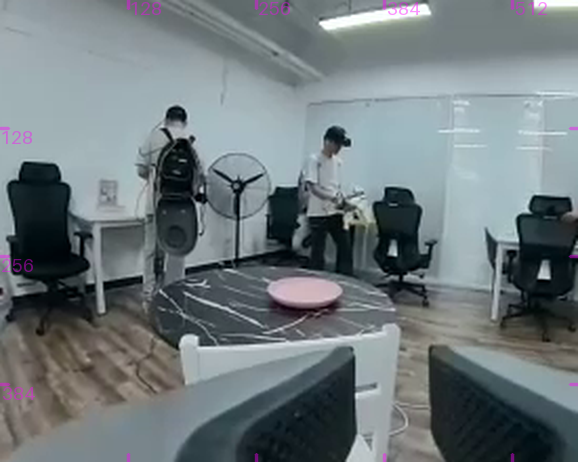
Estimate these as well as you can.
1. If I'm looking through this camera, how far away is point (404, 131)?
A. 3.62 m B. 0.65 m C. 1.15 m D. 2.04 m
A
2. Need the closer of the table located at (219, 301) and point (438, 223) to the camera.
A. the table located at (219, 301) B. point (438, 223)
A
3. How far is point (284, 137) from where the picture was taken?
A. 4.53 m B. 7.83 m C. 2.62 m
A
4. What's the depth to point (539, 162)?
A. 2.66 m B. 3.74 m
A
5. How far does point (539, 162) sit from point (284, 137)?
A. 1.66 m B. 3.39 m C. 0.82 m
B
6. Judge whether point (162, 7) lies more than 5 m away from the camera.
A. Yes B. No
B
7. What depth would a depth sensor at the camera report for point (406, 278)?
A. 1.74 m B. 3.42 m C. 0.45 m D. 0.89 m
B
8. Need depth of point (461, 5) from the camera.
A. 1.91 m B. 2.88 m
B
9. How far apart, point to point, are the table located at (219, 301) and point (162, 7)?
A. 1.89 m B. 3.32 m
B
